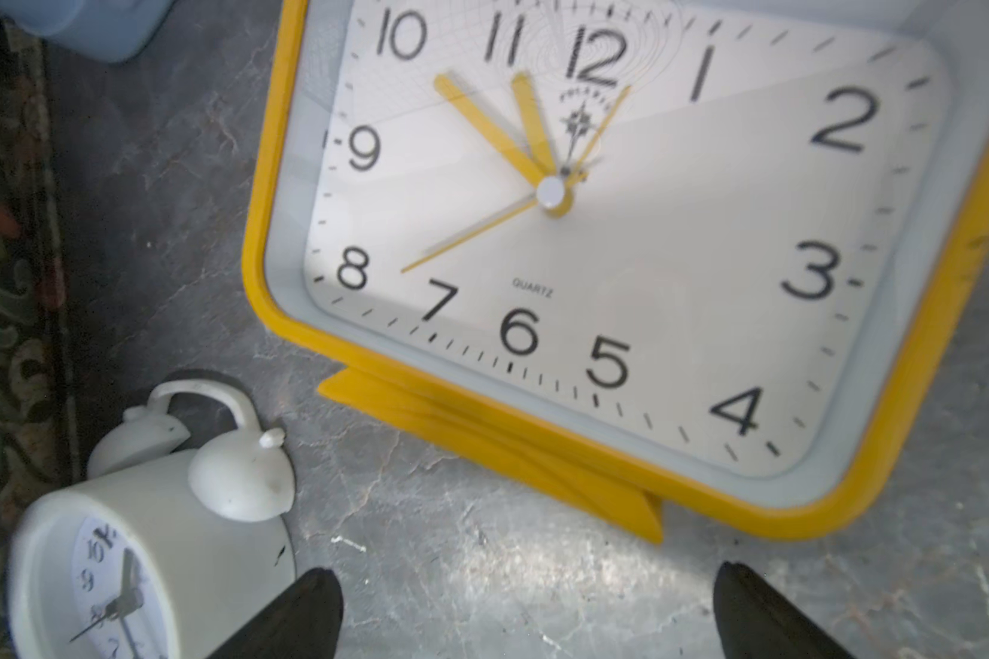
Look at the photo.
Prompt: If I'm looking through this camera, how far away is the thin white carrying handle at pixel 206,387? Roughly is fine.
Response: About 16cm

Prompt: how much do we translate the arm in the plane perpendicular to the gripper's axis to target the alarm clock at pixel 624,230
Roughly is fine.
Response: 3cm right, 7cm up

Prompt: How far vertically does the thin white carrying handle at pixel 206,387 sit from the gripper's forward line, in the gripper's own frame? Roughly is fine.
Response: 1cm up

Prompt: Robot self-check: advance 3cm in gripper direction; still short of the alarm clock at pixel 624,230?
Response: Yes

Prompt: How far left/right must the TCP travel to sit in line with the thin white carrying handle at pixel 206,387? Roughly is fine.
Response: 13cm left

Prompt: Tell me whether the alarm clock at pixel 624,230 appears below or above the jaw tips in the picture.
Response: Above

